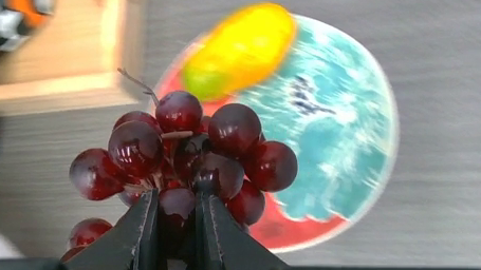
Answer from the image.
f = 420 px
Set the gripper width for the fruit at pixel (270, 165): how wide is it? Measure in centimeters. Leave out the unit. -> 2.0
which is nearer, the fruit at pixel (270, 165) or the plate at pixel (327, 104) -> fruit
